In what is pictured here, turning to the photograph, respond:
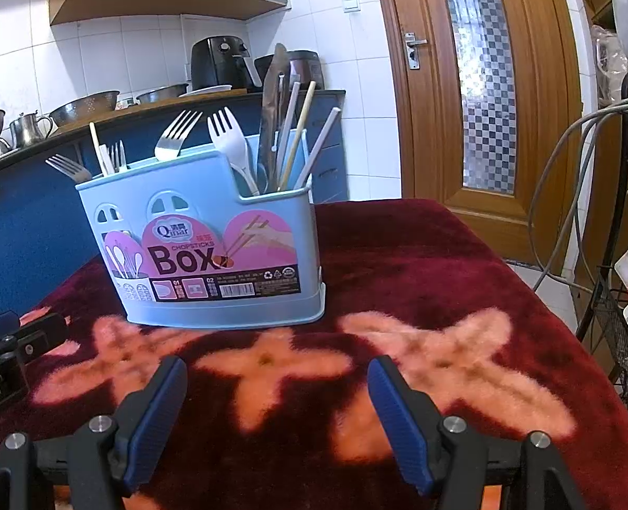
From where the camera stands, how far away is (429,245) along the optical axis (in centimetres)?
35.3

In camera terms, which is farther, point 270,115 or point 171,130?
point 171,130

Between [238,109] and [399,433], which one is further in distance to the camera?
[238,109]

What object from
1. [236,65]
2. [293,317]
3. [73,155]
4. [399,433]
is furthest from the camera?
[236,65]

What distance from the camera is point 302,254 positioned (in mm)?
230

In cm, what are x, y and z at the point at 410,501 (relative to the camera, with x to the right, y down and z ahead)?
(4.6, 10.6, 10.6)

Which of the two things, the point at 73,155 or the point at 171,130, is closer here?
the point at 171,130

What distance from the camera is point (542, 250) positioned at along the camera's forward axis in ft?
4.066

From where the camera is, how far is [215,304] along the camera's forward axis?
9.61 inches

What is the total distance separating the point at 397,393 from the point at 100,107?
0.938 meters

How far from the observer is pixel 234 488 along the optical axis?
0.118 metres

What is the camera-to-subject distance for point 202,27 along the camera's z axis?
49.32 inches

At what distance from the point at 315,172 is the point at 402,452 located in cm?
137.3

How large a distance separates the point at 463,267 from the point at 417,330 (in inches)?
4.64

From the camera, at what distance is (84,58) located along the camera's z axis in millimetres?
825

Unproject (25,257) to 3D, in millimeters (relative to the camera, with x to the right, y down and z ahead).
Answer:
(-590, -7, 466)

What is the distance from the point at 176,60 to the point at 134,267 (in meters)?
1.407

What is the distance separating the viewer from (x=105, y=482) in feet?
0.147

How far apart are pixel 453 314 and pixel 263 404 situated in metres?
0.161

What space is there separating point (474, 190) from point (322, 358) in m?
1.410

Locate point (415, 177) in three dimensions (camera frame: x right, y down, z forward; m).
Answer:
(0.495, -0.374, 1.468)

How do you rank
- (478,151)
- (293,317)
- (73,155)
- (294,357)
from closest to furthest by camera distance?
(294,357) < (293,317) < (73,155) < (478,151)

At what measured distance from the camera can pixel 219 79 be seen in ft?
3.516
